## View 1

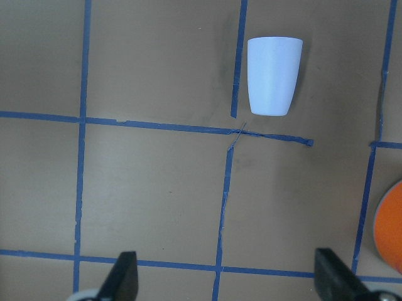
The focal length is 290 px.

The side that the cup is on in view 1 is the right.
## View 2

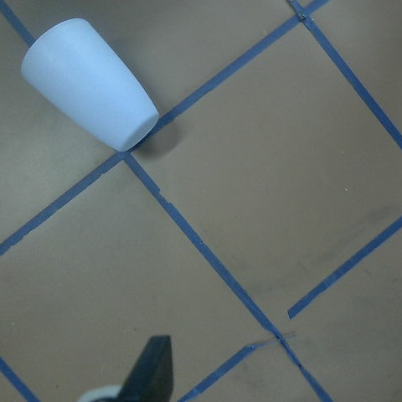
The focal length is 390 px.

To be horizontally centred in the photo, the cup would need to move right.
